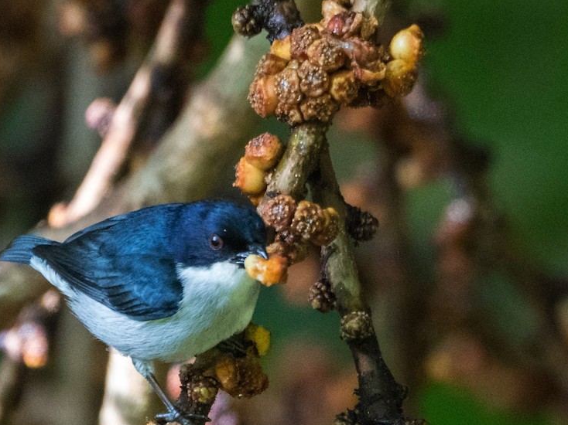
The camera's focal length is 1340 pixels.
the bird at (156, 280) distance to camera:
17.2 inches
the spot at pixel (175, 164) depth (from camera):
17.5 inches
further back: the spot at pixel (166, 79) or the brown bud cluster at (334, 66):
The spot at pixel (166, 79)
camera range to the spot at pixel (142, 117):
19.1 inches
d(the bird at (156, 280), the brown bud cluster at (334, 66)):
4.9 inches
3D dist the spot at pixel (142, 117) to the spot at pixel (177, 164):
1.9 inches
distance from camera to the spot at pixel (177, 164):
17.5 inches
